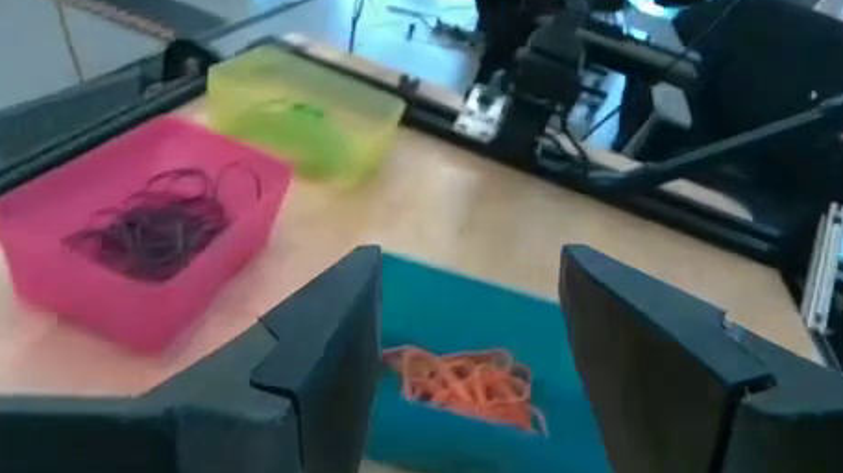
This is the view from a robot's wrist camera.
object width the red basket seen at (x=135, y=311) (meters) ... 0.15
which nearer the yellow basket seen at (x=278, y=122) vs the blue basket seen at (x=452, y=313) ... blue basket
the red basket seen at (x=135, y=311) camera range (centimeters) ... 35
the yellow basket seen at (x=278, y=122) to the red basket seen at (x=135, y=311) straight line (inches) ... 11
